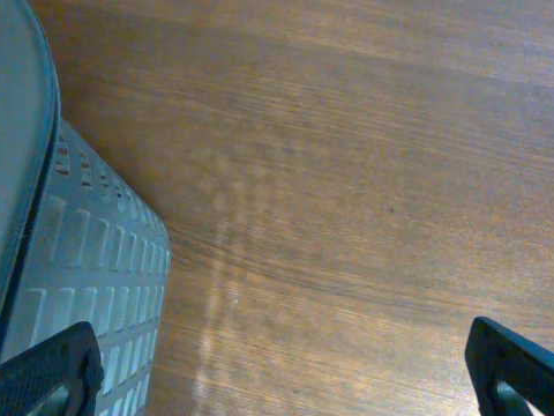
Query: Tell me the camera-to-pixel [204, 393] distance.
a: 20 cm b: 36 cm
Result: b
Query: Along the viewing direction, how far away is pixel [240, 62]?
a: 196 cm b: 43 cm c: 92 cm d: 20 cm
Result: b
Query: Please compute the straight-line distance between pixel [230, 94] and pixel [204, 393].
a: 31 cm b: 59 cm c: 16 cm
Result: a
